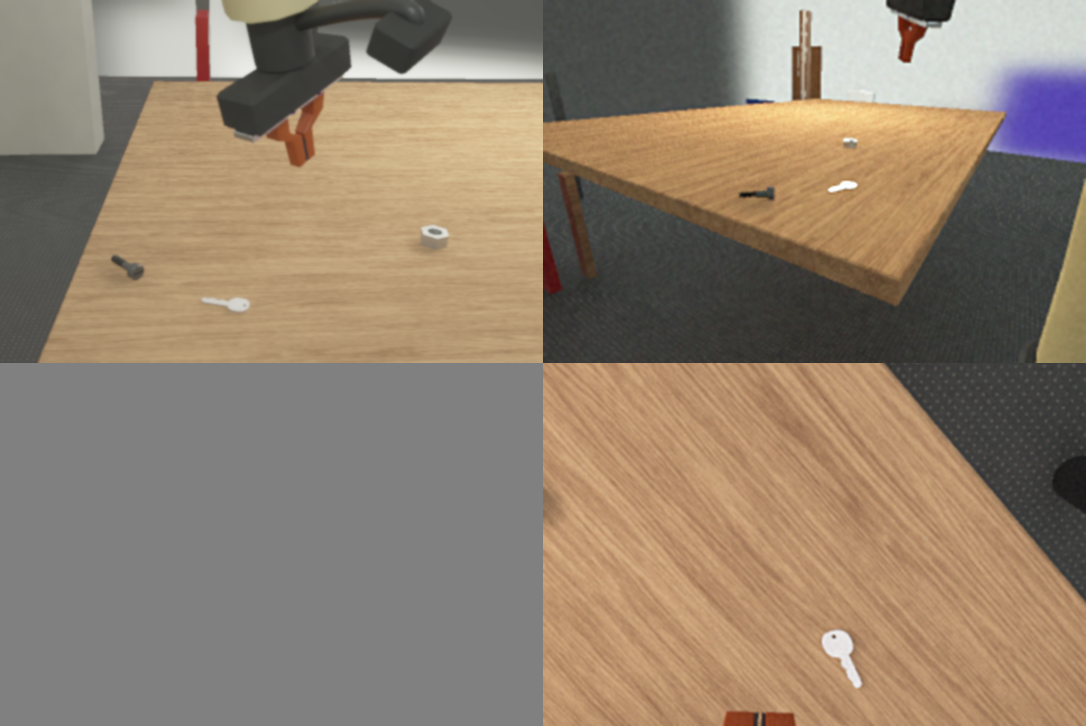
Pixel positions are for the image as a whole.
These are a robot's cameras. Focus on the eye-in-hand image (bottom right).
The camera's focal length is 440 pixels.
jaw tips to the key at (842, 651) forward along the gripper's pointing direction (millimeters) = 173
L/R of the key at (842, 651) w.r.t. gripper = right
